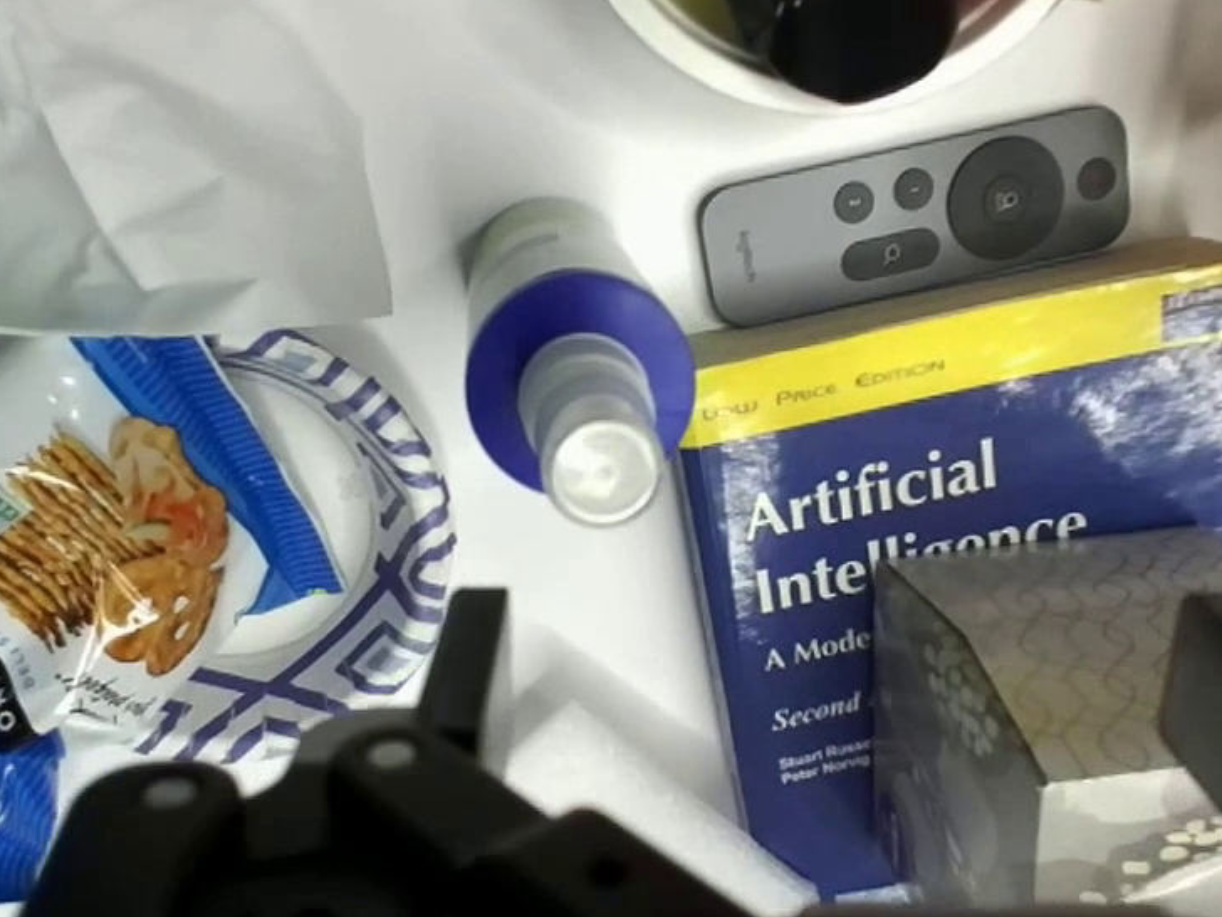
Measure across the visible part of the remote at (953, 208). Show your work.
Real span ≈ 13.9 cm
Opposite edges: (704, 263), (1125, 171)
Span in pixels = √((1125 - 704)² + (263 - 171)²) = 431 px
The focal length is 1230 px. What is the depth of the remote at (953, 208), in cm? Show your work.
Distance from the camera = focal length × real span / span in pixels = 1230 × 13.9 / 431 = 39.7 cm
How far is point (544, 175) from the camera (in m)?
0.381
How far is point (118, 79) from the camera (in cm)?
31.4
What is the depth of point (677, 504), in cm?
42.4
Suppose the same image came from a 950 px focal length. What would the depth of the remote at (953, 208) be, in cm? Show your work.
Distance from the camera = focal length × real span / span in pixels = 950 × 13.9 / 431 = 30.6 cm
